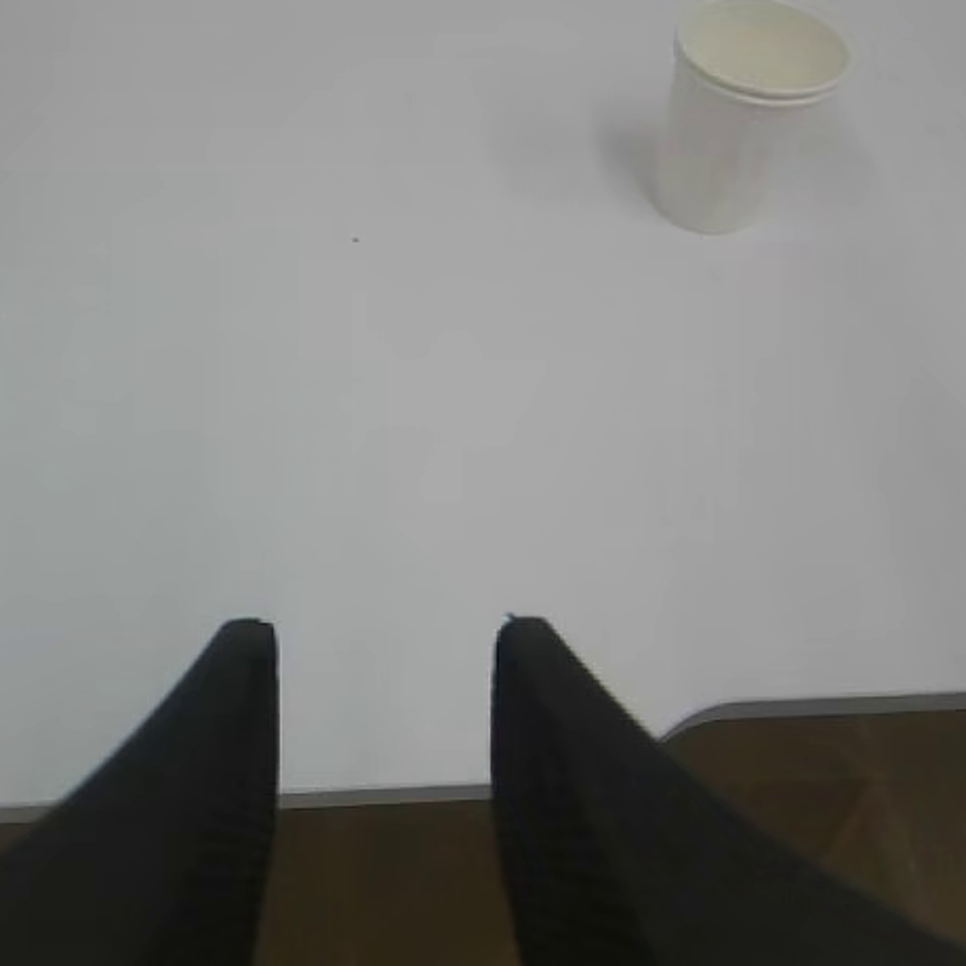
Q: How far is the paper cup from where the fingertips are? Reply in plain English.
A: The paper cup is located 440 mm from the end effector's fingertips.
